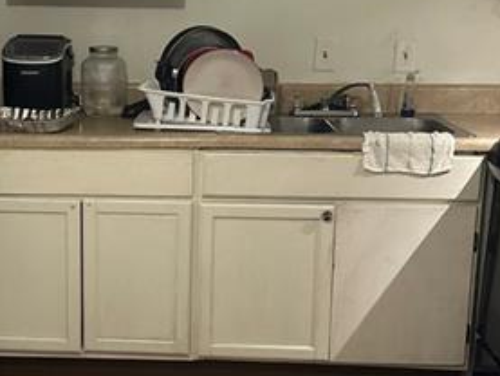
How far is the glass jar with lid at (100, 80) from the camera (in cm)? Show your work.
Edge pixels: (103, 45), (103, 117)
Real size ~ 25.4 cm
Size in pixels = 117 - 45 = 72 px
Focal length ~ 930 px
Depth = focal length * real size / size in pixels = 930 * 25.4 / 72 = 328.1 cm
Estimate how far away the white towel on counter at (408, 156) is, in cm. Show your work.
Edge pixels: (360, 154), (455, 153)
Real size ~ 28.7 cm
Size in pixels = sqrt((455 - 360)**2 + (154 - 153)**2) = 95 px
Depth = focal length * real size / size in pixels = 930 * 28.7 / 95 = 281.0 cm
